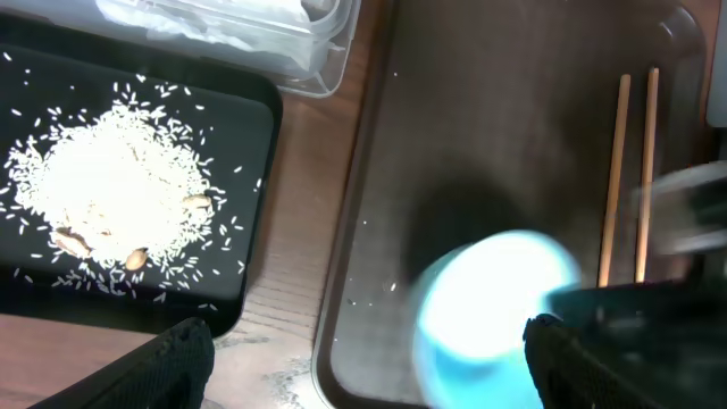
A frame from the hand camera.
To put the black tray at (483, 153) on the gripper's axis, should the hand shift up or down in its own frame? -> In gripper coordinates, the vertical direction toward the black tray at (483, 153) is down.
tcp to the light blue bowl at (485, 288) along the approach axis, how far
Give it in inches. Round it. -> Around 6 in forward.
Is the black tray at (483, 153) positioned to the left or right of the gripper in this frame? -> The answer is right.
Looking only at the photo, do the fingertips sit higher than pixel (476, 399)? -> Yes.
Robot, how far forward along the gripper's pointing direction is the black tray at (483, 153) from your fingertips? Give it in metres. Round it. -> Close to 0.24 m.
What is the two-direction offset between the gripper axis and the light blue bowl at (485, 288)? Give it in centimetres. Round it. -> The gripper should go 9 cm right and 10 cm down.
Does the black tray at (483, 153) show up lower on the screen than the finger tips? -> No.
